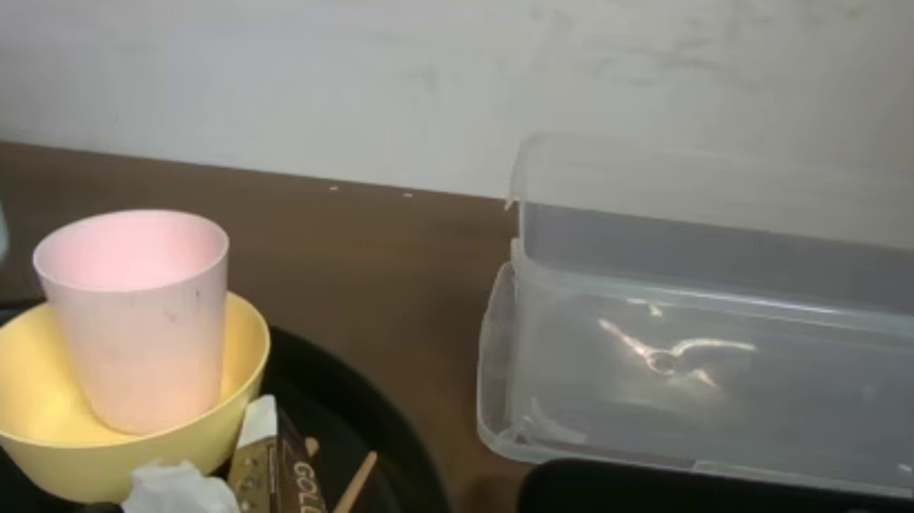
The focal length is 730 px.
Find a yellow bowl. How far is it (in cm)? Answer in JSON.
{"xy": [74, 456], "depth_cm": 26.4}
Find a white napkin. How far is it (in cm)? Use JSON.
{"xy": [179, 505], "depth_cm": 22.0}
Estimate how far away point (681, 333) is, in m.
0.305
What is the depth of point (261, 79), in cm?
59.6
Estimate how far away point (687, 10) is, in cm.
54.1
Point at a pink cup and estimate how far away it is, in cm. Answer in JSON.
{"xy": [130, 266], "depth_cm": 33.4}
